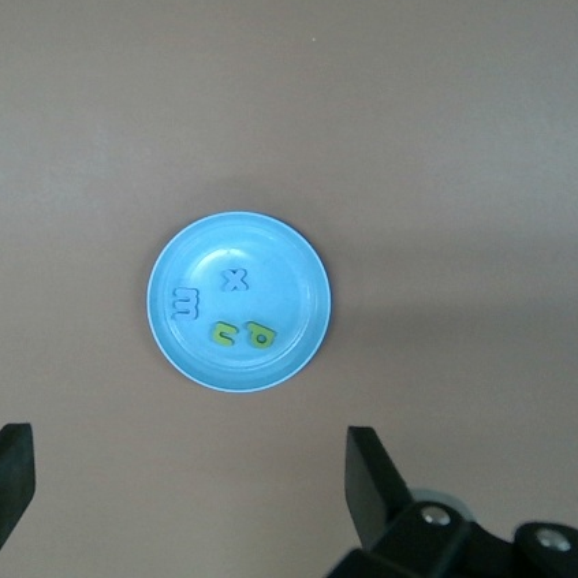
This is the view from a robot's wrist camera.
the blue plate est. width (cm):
20
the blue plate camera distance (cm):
60
